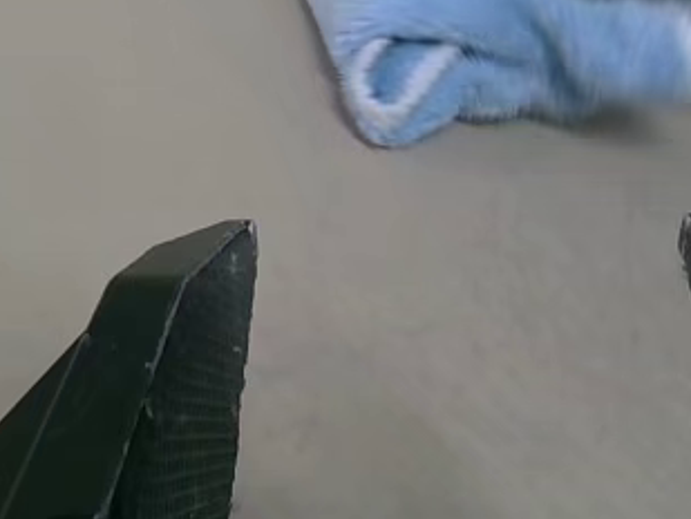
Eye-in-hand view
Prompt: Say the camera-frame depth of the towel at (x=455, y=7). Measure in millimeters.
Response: 283 mm

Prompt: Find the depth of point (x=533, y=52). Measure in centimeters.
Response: 29.6 cm

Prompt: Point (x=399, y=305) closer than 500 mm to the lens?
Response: yes

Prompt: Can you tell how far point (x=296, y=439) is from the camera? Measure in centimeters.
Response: 19.4 cm

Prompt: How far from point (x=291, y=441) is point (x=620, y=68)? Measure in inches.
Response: 7.1 in

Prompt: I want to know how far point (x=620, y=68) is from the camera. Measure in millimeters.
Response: 295 mm

